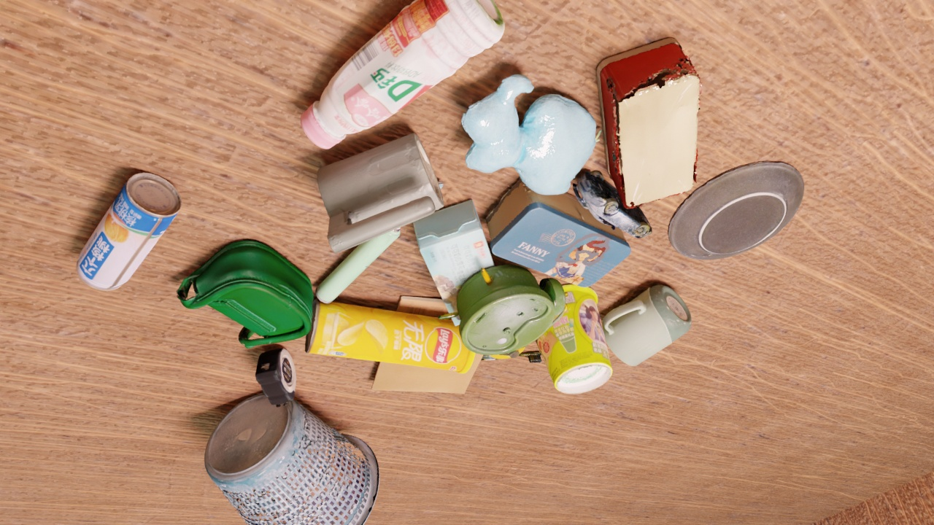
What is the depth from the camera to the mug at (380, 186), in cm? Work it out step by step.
Edges: (326, 210), (433, 170)
Actual size across the view ≈ 11.2 cm
Apparent size = √((433 − 326)² + (210 − 170)²) = 114 px
Focal length ≈ 670 px
Depth = focal length × actual size ÷ apparent size = 670 × 11.2 ÷ 114 = 65.8 cm
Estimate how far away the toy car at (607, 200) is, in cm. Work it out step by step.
Edges: (577, 175), (644, 237)
Actual size across the view ≈ 10.6 cm
Apparent size = √((644 − 577)² + (237 − 175)²) = 91 px
Depth = focal length × actual size ÷ apparent size = 670 × 10.6 ÷ 91 = 78.0 cm
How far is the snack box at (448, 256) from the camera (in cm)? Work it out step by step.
Edges: (422, 218), (456, 311)
Actual size across the view ≈ 12.0 cm
Apparent size = √((456 − 422)² + (311 − 218)²) = 99 px
Depth = focal length × actual size ÷ apparent size = 670 × 12.0 ÷ 99 = 81.2 cm
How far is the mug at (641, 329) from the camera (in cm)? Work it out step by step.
Edges: (608, 348), (683, 301)
Actual size across the view ≈ 12.7 cm
Apparent size = √((683 − 608)² + (348 − 301)²) = 89 px
Depth = focal length × actual size ÷ apparent size = 670 × 12.7 ÷ 89 = 95.6 cm
